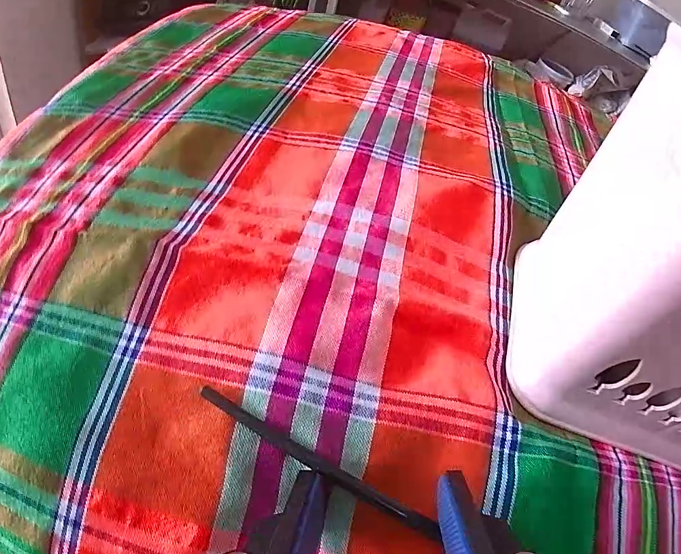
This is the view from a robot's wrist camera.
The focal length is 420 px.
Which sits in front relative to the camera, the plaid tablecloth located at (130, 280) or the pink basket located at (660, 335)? The pink basket.
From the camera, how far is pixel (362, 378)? 13.9 centimetres.
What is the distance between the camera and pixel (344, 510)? 11.2 centimetres.
